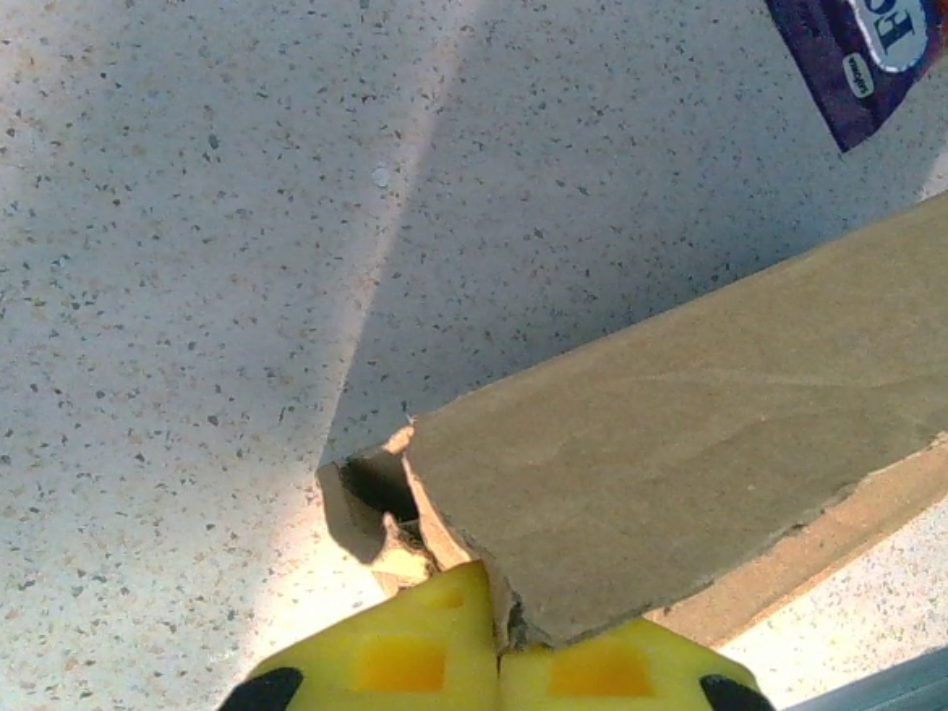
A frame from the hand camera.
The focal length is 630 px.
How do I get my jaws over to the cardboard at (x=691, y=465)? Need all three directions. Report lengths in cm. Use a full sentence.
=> I can touch the cardboard at (x=691, y=465) with my fingertips by moving 2.7 cm to the right, 2.1 cm up and 0.7 cm forward.
